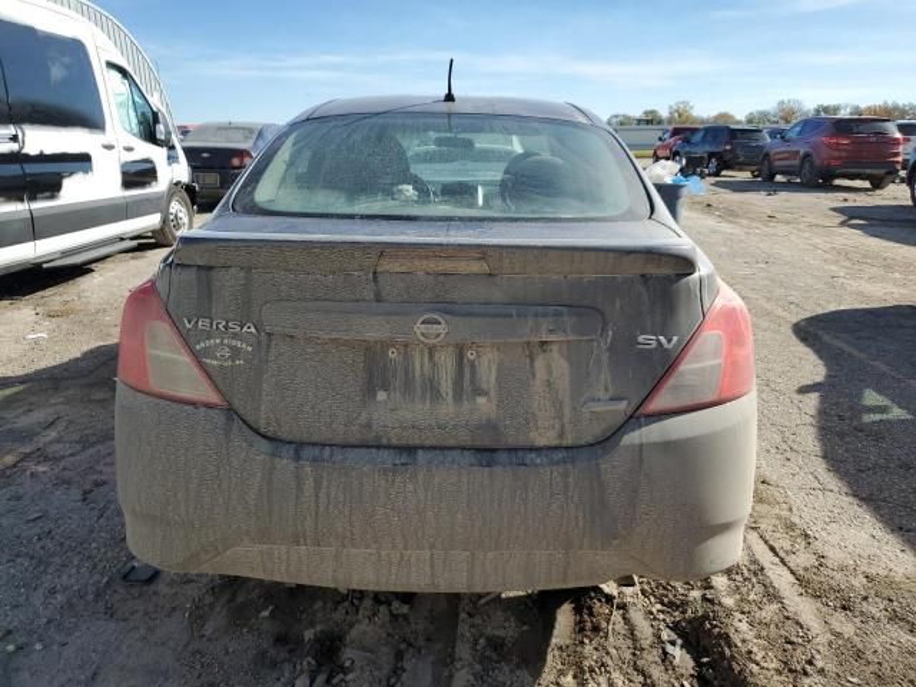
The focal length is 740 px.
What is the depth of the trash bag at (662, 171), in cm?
640.2
